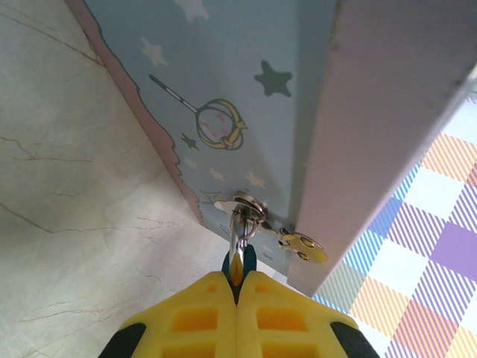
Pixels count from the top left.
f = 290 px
<question>Does the distance between the small teal-bodied padlock seen at <250, 260> and the gripper's forward line stay within 20mm?</question>
<answer>Yes.</answer>
<question>gripper close to the brass hasp seen at <302, 245>: should it move right or left to back off?</question>
<answer>Left.</answer>
